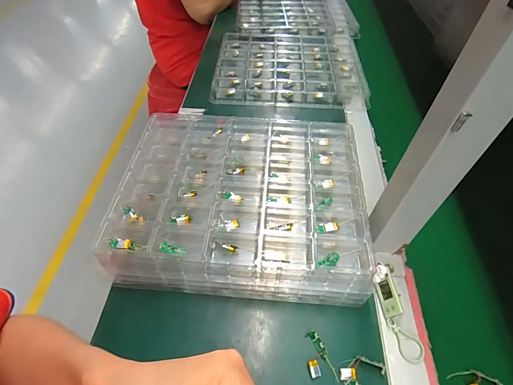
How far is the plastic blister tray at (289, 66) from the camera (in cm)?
67.0
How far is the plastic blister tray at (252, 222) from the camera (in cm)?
41.6
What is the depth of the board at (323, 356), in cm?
31.7
